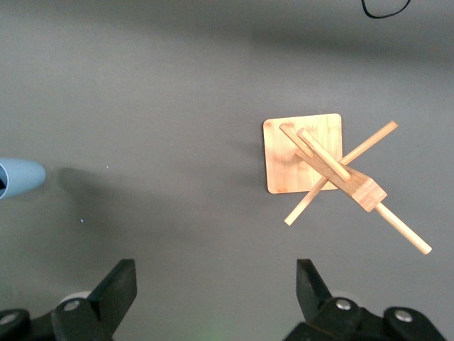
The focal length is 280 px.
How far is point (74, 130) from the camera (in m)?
0.62
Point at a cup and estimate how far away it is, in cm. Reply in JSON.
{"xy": [18, 177], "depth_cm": 55.2}
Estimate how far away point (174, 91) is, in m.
0.59
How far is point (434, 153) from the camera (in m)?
0.57
